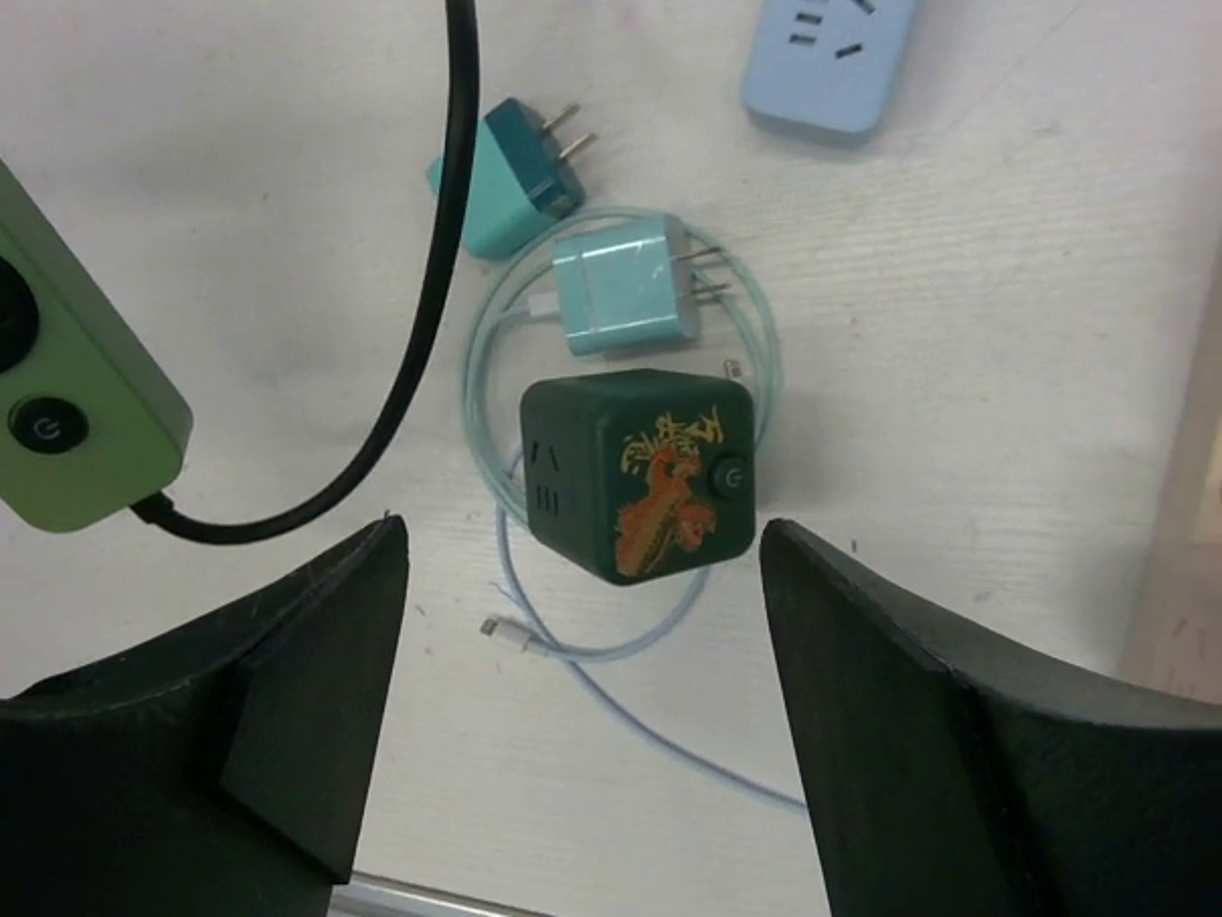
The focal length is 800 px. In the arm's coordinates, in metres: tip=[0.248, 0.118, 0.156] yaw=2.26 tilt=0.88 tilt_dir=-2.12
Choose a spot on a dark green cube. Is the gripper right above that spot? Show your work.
Dark green cube: pixel (640, 456)
Going straight down, the gripper lands at: (698, 490)
Offset right in the picture ≈ -0.014 m
Offset up in the picture ≈ 0.010 m
Picture right, in the arm's axes = (cos(yaw), sin(yaw)) = (cos(2.26), sin(2.26)) = (-0.636, 0.772)
Picture up, in the arm's axes = (-sin(yaw), cos(yaw)) = (-0.772, -0.636)
Move = offset right × picture right + offset up × picture up = -0.014 × (-0.636, 0.772) + 0.010 × (-0.772, -0.636) = (0.001, -0.017) m
Target = tip + move = (0.248, 0.118) + (0.001, -0.017) = (0.249, 0.101) m
Distance to move = √(0.001² + (-0.017)²) = 0.017 m
Lined up (within 0.02 m)? 0.017 < 0.02, so yes
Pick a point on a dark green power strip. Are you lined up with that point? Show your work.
Dark green power strip: pixel (51, 399)
Going straight down, the gripper lands at: (698, 490)
Offset right in the picture ≈ -0.147 m
Offset up in the picture ≈ 0.026 m
Picture right, in the arm's axes = (cos(yaw), sin(yaw)) = (cos(2.26), sin(2.26)) = (-0.636, 0.772)
Picture up, in the arm's axes = (-sin(yaw), cos(yaw)) = (-0.772, -0.636)
Move = offset right × picture right + offset up × picture up = -0.147 × (-0.636, 0.772) + 0.026 × (-0.772, -0.636) = (0.073, -0.130) m
Target = tip + move = (0.248, 0.118) + (0.073, -0.130) = (0.321, -0.012) m
Distance to move = √(0.073² + (-0.130)²) = 0.149 m
Lined up (within 0.02 m)? 0.149 ≥ 0.02, so no
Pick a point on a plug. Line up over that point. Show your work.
Plug: pixel (527, 189)
Going straight down, the gripper lands at: (698, 490)
Offset right in the picture ≈ -0.070 m
Offset up in the picture ≈ 0.099 m
Picture right, in the arm's axes = (cos(yaw), sin(yaw)) = (cos(2.26), sin(2.26)) = (-0.636, 0.772)
Picture up, in the arm's axes = (-sin(yaw), cos(yaw)) = (-0.772, -0.636)
Move = offset right × picture right + offset up × picture up = -0.070 × (-0.636, 0.772) + 0.099 × (-0.772, -0.636) = (-0.032, -0.117) m
Target = tip + move = (0.248, 0.118) + (-0.032, -0.117) = (0.216, 0.001) m
Distance to move = √((-0.032)² + (-0.117)²) = 0.121 m
Lined up to begin with (within 0.02 m)? 0.121 ≥ 0.02, so no
